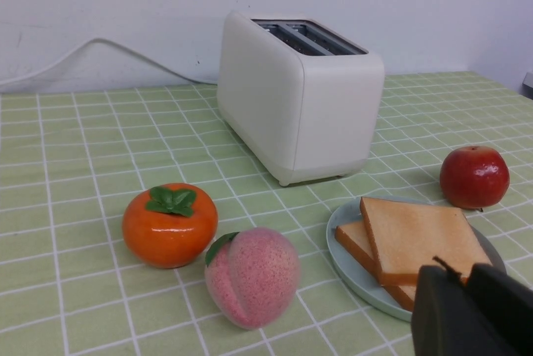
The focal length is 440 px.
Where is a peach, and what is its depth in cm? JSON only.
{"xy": [252, 258], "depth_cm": 34.1}
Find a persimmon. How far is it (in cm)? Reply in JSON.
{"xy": [171, 214], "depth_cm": 38.3}
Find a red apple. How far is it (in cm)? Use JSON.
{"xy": [473, 171], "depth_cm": 52.3}
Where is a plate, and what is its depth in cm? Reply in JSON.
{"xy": [355, 276], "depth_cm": 42.2}
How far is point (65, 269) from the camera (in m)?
0.393
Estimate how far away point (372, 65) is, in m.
0.489
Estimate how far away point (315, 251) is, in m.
0.456
